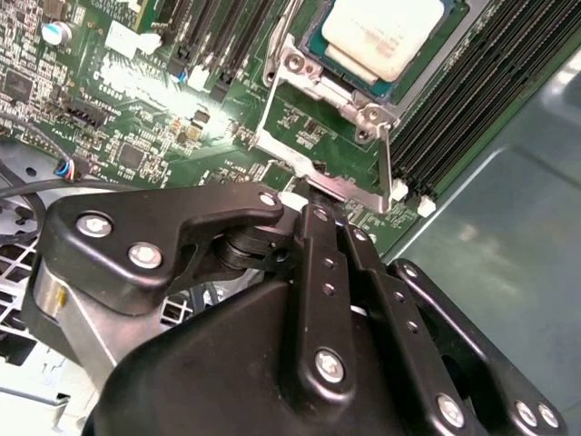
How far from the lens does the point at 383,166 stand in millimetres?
192

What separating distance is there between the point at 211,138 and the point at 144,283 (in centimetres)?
13.5

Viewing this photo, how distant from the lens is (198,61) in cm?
15.6

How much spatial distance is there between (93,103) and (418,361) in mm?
182

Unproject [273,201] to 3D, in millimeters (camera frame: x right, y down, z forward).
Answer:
(-5, -5, 119)

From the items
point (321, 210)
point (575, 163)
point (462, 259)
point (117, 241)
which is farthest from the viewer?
point (462, 259)

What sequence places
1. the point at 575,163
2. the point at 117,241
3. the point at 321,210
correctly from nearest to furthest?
1. the point at 117,241
2. the point at 321,210
3. the point at 575,163

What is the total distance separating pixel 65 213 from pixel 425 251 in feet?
0.61

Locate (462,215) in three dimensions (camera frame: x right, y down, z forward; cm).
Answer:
(9.4, 0.0, 19.4)

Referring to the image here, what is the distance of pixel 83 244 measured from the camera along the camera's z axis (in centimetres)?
6.6

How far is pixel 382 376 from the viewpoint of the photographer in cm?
7.6

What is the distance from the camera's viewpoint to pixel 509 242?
0.529 ft

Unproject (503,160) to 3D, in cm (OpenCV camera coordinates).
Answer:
(11.1, -2.9, 18.6)

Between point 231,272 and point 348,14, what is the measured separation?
0.395ft

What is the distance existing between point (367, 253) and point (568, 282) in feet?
0.26

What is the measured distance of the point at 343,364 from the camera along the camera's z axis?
0.209ft

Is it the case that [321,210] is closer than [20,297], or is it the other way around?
[321,210]

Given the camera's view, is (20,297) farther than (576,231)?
Yes

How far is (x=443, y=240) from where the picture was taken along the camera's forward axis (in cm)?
19.9

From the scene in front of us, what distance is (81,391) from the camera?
0.17 meters

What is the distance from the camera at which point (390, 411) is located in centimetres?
6.8

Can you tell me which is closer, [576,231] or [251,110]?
[576,231]
